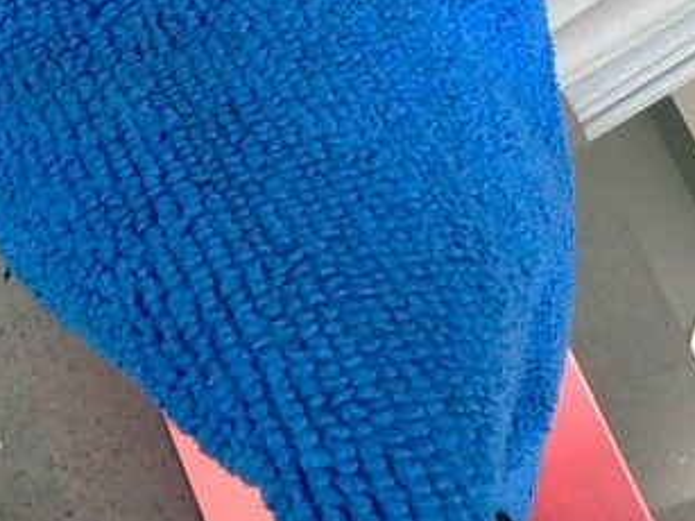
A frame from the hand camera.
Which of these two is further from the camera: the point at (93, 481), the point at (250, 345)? point at (93, 481)
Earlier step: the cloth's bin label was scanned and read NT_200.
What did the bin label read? The bin label read NT_200.
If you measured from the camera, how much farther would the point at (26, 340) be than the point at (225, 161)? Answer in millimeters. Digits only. 342
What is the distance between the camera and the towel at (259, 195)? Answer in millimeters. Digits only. 90
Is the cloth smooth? No, it has a looped, bumpy texture.
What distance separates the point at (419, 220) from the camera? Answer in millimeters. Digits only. 96
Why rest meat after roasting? Resting lets the juices settle back into the meat so it stays moist when cut.
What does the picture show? A blue, looped-texture cloth fills most of the view, with a flat pinkish-red surface beneath it and a grey floor behind.
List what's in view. A blue cloth, a pinkish-red flat surface, a grey floor and a white ridged object.
